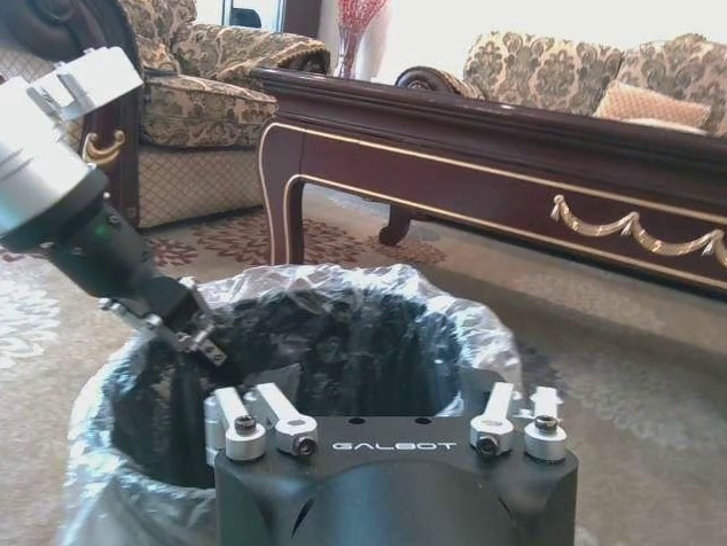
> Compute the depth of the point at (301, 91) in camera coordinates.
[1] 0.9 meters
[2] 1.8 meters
[1] 0.9 meters
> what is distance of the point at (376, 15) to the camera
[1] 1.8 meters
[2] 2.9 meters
[2] 2.9 meters
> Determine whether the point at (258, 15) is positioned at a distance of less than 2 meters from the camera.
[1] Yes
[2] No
[2] No
